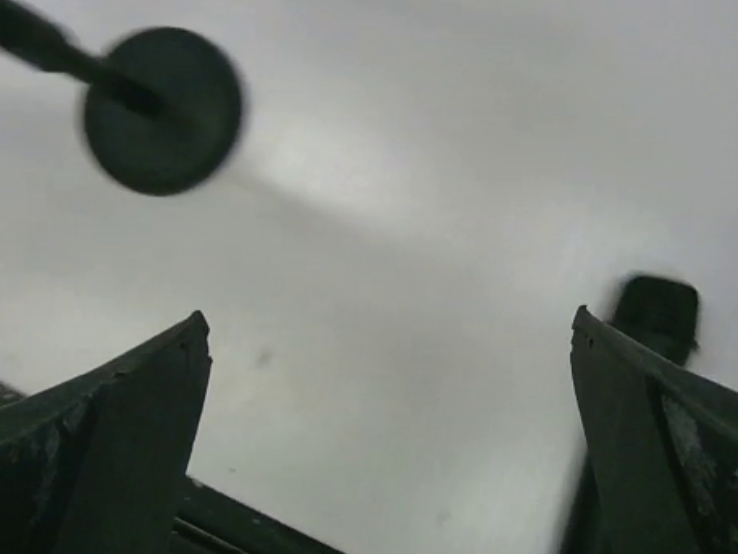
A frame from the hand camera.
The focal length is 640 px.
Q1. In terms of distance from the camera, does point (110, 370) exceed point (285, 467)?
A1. No.

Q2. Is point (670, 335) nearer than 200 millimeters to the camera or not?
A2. No.

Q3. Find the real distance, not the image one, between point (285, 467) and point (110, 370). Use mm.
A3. 296 millimeters.

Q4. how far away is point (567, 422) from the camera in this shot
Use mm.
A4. 360 millimeters.

